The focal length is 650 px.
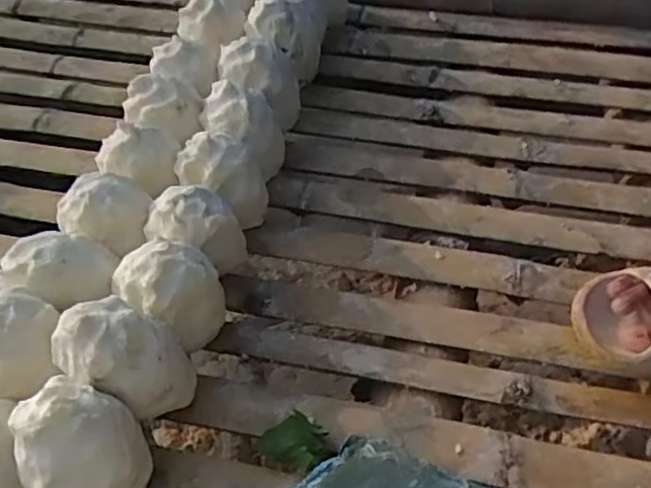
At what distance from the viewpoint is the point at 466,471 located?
513 millimetres

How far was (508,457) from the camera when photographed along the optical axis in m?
0.521

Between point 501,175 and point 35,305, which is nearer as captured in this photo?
point 35,305

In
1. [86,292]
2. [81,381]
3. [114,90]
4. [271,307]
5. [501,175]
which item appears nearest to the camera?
[81,381]

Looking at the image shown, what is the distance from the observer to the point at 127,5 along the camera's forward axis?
1019 mm

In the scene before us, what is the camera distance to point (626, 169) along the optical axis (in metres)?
0.747

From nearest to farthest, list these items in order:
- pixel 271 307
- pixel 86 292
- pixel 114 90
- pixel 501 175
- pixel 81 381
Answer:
1. pixel 81 381
2. pixel 86 292
3. pixel 271 307
4. pixel 501 175
5. pixel 114 90

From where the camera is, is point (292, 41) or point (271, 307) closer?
point (271, 307)

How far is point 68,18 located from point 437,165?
2.019 feet

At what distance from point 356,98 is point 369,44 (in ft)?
0.428

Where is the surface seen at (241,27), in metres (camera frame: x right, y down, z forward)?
(-0.104, -0.269, 0.814)

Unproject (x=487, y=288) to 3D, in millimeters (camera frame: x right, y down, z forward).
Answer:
(161, 44, 638)

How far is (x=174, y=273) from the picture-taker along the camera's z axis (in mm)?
529

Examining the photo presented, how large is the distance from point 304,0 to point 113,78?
0.902 feet

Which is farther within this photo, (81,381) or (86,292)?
(86,292)

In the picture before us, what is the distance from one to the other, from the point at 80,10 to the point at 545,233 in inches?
30.38

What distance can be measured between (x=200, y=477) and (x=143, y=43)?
26.19 inches

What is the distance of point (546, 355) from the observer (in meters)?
0.584

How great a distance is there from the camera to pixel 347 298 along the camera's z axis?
2.078 ft

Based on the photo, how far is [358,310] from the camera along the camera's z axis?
0.627 m

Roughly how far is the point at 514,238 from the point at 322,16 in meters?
0.419

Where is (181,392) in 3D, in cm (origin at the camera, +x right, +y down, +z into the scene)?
(-11.5, 11.9, 52.8)

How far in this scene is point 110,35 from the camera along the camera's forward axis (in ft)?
3.129
